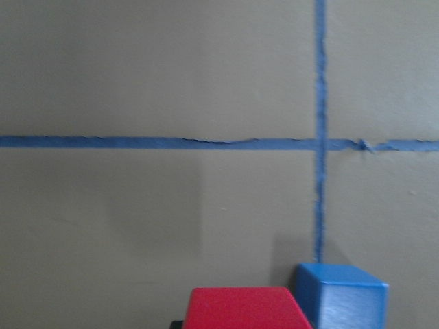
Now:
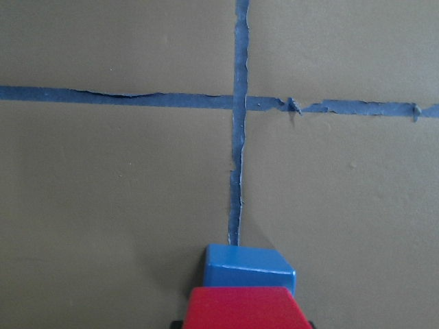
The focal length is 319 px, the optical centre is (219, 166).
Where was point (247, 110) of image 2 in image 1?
[327, 150]
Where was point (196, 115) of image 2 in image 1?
[285, 156]
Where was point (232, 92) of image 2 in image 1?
[314, 136]
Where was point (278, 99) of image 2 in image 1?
[352, 141]
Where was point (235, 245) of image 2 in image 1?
[319, 262]
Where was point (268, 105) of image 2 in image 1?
[343, 145]
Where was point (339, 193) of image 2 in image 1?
[402, 216]
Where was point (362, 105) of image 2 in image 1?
[418, 144]
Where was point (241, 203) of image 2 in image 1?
[324, 228]
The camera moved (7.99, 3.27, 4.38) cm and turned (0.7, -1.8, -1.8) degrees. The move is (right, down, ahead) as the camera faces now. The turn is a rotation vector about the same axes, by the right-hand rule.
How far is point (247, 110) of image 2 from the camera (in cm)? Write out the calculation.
Same point in image 1: (327, 150)
Lens distortion: small
Without the rotation = (327, 150) rotated by (-0.7, 1.8, 1.8) degrees = (339, 157)
Parallax in x = 339 − 247 = 92 px
Pixels from centre = 339 − 219 = 120 px
Depth = (focal length × move right − pixels from centre × move ahead) ÷ parallax = (319 × 7.99 − 120 × 4.38) ÷ 92 = (2548.81 − 525.6) ÷ 92 = 2023.21 ÷ 92 = 22.0 cm
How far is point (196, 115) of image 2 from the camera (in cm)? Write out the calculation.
Same point in image 1: (285, 156)
Lens distortion: small
Without the rotation = (285, 156) rotated by (-0.7, 1.8, 1.8) degrees = (296, 162)
Parallax in x = 296 − 196 = 100 px
Pixels from centre = 296 − 219 = 77 px
Depth = (focal length × move right − pixels from centre × move ahead) ÷ parallax = (319 × 7.99 − 77 × 4.38) ÷ 100 = (2548.81 − 337.26) ÷ 100 = 2211.55 ÷ 100 = 22.1 cm
